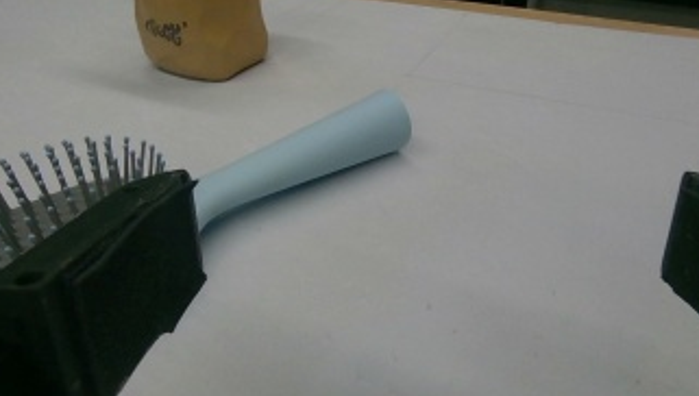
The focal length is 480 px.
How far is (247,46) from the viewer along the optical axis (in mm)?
313

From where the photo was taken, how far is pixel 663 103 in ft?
0.861

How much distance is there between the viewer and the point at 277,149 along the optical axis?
0.208 metres

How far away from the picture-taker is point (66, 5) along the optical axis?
465 millimetres

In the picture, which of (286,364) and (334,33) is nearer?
(286,364)

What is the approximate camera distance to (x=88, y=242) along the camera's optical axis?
6.7 centimetres

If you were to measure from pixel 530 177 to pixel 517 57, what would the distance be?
0.149 meters

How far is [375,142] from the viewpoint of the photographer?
0.221 m

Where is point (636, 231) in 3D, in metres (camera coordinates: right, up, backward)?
(0.117, -0.014, -0.183)

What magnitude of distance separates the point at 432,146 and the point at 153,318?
18.5 centimetres

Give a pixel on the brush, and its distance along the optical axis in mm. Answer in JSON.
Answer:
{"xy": [290, 159], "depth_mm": 207}

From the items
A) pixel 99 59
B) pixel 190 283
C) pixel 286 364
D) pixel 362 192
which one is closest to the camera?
pixel 190 283

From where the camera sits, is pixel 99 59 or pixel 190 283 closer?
pixel 190 283

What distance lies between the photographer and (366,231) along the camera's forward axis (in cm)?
19.4

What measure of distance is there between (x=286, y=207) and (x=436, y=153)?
0.081m

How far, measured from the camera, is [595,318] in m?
0.153

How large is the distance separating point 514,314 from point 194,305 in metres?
0.110

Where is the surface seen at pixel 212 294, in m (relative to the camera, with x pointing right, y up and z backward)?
(-0.048, -0.034, -0.174)
